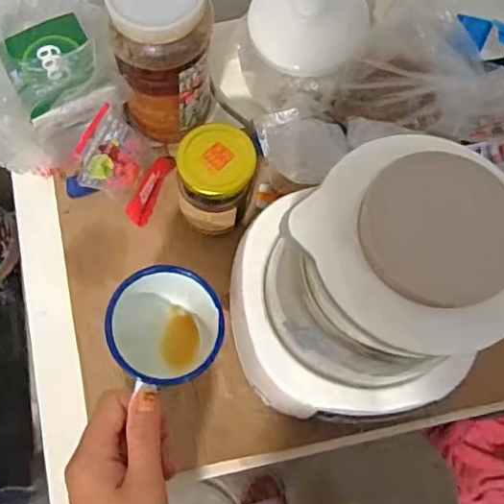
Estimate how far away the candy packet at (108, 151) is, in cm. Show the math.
Endpoints: (121, 108), (78, 182)
True span ≈ 7.2 cm
Apparent span = √((121 − 78)² + (182 − 108)²) = 86 px
Focal length ≈ 550 px
Distance = focal length × true span ÷ apparent span = 550 × 7.2 ÷ 86 = 46.0 cm
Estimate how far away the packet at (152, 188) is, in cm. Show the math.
Endpoints: (169, 157), (133, 223)
True span ≈ 6.9 cm
Apparent span = √((169 − 133)² + (223 − 157)²) = 75 px
Distance = focal length × true span ÷ apparent span = 550 × 6.9 ÷ 75 = 50.6 cm
